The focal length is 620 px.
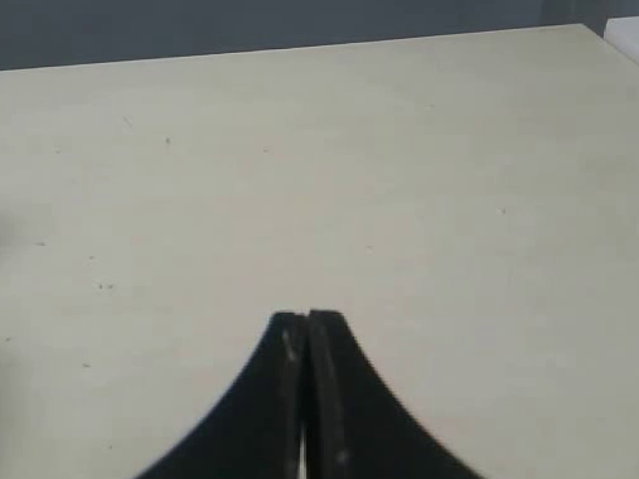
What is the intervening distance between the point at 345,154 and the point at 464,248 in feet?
0.455

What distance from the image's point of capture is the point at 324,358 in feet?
0.319

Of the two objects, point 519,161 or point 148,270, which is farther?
point 519,161

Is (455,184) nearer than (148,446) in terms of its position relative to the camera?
No

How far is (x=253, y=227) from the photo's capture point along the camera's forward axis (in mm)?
426

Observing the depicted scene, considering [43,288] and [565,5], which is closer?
[43,288]

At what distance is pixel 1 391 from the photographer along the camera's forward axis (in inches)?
13.03

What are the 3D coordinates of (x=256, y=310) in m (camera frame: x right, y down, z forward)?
(-0.037, 0.041, 0.367)

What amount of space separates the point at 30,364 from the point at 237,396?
0.299m

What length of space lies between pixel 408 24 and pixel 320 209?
606mm

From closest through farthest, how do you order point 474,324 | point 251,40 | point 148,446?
1. point 148,446
2. point 474,324
3. point 251,40

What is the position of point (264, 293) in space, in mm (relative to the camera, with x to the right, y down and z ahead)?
(-33, 32, 377)

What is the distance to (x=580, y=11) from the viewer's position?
36.57 inches

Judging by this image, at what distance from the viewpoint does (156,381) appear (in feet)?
1.086

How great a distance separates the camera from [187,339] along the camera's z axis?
0.352m

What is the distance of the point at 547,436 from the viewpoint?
0.978ft

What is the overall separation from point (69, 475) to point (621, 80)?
544 mm

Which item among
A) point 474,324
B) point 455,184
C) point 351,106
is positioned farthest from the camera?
point 351,106

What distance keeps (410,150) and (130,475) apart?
312mm

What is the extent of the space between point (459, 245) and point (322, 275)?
0.092 meters

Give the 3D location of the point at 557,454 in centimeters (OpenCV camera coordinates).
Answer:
(10.7, 9.6, 29.1)

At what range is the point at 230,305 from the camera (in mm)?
370

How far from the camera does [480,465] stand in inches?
11.37
